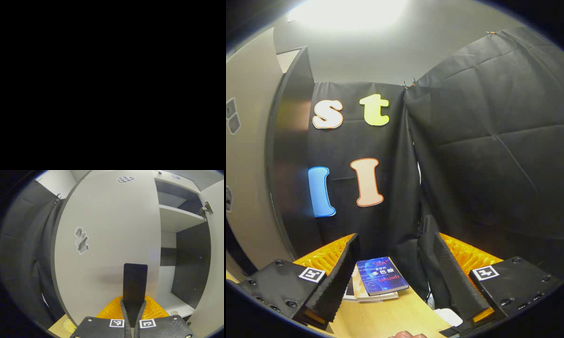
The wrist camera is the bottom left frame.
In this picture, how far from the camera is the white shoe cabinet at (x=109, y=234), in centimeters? 15.7 cm
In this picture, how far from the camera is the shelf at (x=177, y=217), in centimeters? 24.2 cm
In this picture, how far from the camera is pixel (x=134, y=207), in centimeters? 15.2 cm
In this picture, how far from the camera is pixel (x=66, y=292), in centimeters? 16.9 cm
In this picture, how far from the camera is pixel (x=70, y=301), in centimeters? 16.9 cm
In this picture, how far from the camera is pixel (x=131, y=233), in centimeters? 15.2 cm
